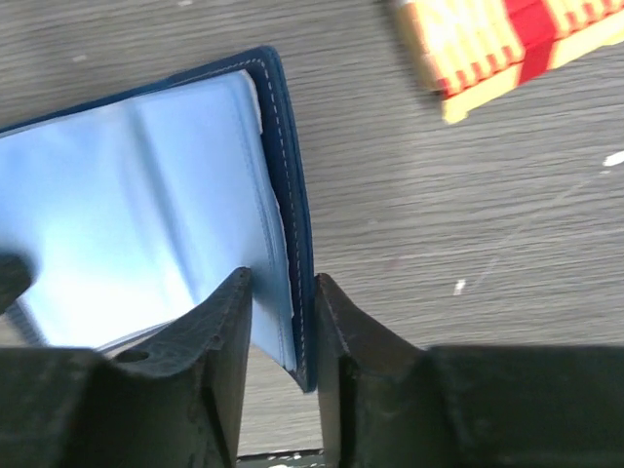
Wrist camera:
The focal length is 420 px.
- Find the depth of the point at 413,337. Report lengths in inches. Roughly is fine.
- roughly 8 in
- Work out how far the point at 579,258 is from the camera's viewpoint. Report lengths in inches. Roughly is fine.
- roughly 8 in
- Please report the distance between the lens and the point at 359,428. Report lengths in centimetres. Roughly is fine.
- roughly 6 cm
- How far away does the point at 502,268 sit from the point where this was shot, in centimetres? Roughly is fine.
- roughly 20 cm
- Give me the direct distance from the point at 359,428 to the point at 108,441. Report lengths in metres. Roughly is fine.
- roughly 0.04 m
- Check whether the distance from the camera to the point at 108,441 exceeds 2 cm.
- yep
